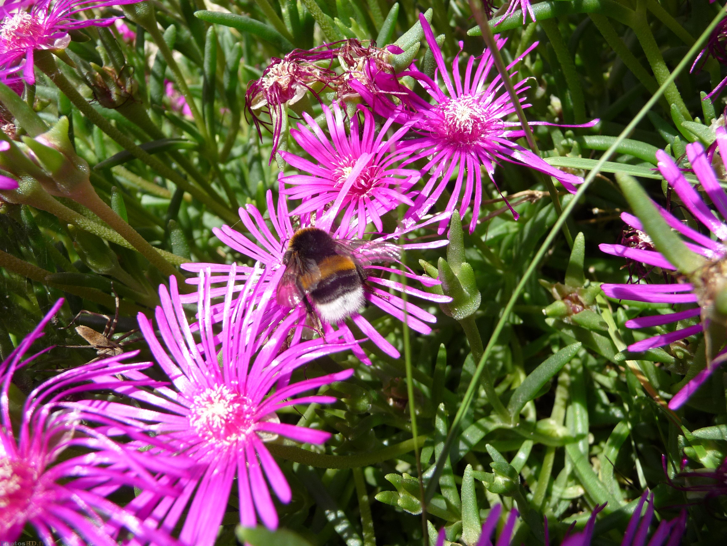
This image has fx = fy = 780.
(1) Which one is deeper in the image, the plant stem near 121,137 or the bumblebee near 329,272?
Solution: the plant stem
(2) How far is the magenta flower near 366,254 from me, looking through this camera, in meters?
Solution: about 0.12 meters
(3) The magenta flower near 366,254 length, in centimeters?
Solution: about 4 centimeters
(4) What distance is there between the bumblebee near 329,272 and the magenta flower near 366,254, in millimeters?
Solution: about 9 millimeters
